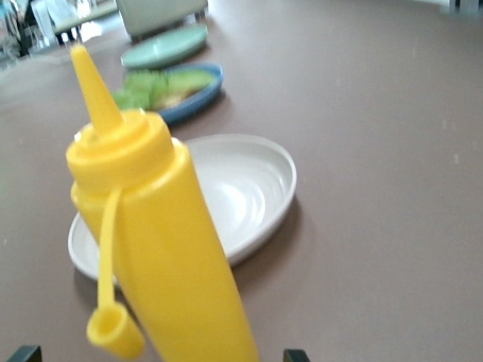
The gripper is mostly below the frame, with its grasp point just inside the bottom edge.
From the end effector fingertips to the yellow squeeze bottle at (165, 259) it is 44 mm.
